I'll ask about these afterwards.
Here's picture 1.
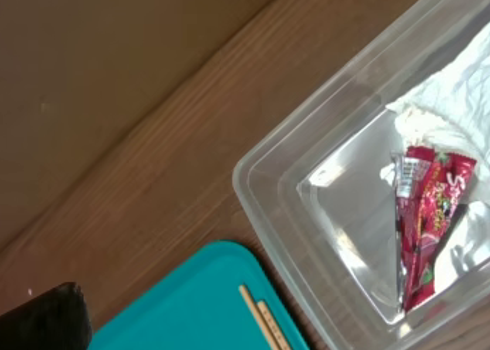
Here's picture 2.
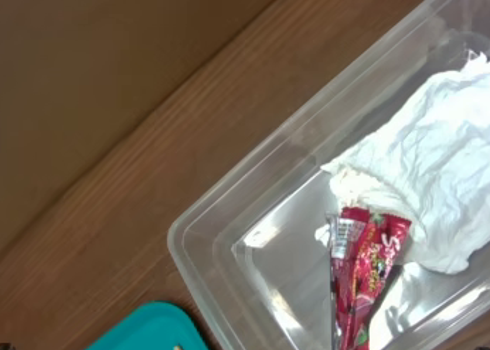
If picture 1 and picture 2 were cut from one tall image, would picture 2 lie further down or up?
up
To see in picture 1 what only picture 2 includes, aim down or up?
up
